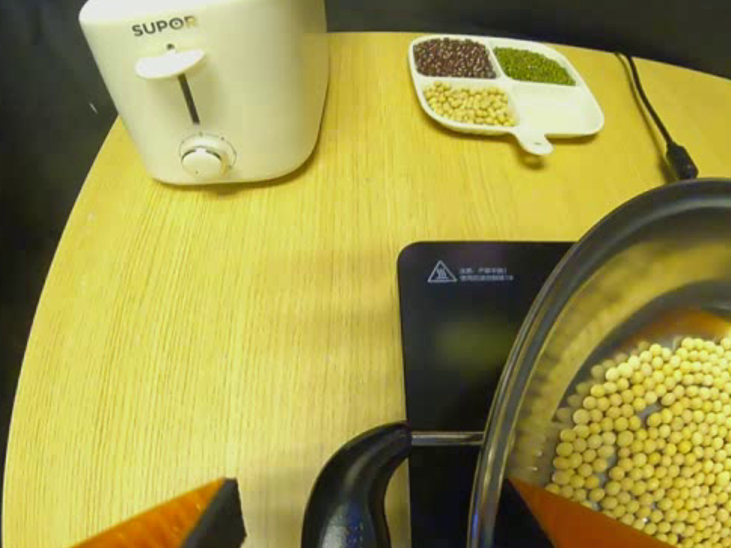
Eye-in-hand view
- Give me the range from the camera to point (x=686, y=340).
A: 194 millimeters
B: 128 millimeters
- A
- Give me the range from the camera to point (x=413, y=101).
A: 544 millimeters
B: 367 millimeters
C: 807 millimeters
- B
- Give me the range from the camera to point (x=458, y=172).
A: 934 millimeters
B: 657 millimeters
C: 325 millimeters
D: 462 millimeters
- C
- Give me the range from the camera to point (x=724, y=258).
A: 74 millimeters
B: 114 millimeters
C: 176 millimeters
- C
